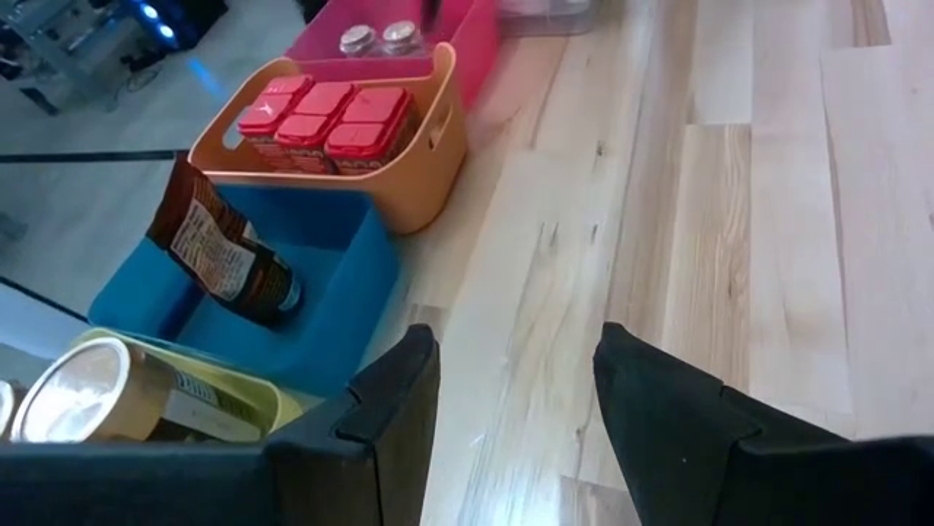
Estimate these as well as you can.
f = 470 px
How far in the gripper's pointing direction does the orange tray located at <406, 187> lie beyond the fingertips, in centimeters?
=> Looks like 23.0 centimeters.
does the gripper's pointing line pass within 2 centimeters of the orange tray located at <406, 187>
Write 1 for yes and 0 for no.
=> 0
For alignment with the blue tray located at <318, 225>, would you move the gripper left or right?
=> Confirmed: left.
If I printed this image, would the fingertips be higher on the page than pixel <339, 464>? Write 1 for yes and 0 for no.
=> 1.
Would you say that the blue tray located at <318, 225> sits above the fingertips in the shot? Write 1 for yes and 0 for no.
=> 1.
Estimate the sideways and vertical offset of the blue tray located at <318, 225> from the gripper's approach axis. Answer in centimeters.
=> Shift 12.6 centimeters to the left and 3.7 centimeters down.
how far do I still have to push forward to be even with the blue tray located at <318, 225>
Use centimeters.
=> 25.0 centimeters ahead.
